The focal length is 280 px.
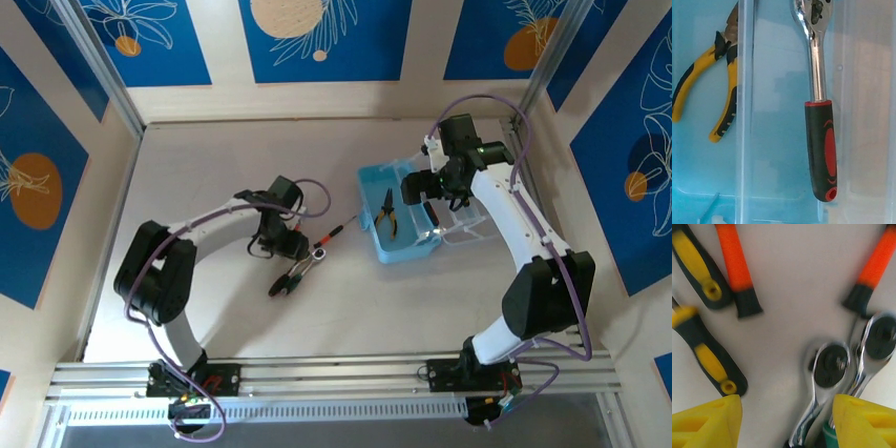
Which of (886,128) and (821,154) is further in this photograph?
(886,128)

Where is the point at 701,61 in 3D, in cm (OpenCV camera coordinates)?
(-7.7, -4.7, 25.0)

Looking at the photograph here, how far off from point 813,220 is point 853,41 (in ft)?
0.524

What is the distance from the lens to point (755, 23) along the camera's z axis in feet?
0.835

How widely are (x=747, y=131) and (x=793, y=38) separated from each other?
0.320ft

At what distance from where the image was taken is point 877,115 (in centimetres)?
26.2

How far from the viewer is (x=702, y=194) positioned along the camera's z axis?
0.273m

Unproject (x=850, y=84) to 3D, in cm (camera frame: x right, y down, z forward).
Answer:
(6.2, -2.6, 26.0)

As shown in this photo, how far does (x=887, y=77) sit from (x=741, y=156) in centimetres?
15.6

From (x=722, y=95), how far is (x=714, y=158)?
62 mm

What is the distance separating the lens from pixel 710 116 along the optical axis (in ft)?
0.867

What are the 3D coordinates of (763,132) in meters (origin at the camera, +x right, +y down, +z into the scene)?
(-0.020, 0.020, 0.264)

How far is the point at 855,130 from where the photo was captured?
264 millimetres

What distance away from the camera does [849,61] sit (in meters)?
0.258

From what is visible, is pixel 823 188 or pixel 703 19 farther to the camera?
pixel 703 19

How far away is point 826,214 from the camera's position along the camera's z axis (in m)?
0.198

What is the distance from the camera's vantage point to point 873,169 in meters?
0.267

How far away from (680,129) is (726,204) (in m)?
0.085

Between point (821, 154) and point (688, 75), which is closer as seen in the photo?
point (821, 154)

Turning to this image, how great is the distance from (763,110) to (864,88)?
9.7 centimetres

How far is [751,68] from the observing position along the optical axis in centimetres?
25.8
